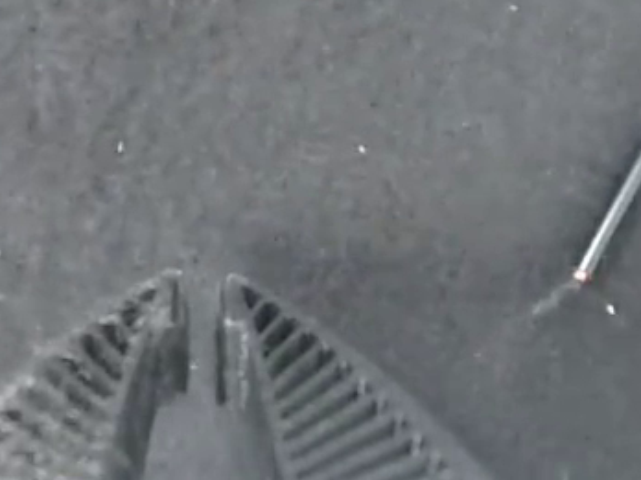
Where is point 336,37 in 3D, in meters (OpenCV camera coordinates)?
(0.003, -0.033, 0.136)

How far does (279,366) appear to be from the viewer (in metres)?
0.112

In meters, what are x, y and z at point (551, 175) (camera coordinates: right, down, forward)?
(0.037, -0.010, 0.137)

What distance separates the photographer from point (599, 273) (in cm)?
13.7

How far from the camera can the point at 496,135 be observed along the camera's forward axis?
0.137m

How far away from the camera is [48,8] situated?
0.135 meters

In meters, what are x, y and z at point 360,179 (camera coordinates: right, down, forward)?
(0.006, -0.010, 0.136)

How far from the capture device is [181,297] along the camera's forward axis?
123mm

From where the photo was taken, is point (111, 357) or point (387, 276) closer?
point (111, 357)

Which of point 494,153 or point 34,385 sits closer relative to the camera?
point 34,385

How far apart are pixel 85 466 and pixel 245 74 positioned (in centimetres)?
7.0

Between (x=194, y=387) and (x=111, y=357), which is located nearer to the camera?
(x=111, y=357)

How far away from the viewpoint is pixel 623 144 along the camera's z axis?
137 millimetres

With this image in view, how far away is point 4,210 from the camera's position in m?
0.135

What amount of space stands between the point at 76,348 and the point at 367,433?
0.038m

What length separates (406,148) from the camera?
0.447 feet

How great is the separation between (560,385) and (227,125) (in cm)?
6.7

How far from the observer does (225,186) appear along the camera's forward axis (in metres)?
0.136

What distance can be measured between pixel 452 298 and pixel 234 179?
4.0cm

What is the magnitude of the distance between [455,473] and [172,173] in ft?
0.221

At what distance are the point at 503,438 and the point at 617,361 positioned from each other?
0.85 inches
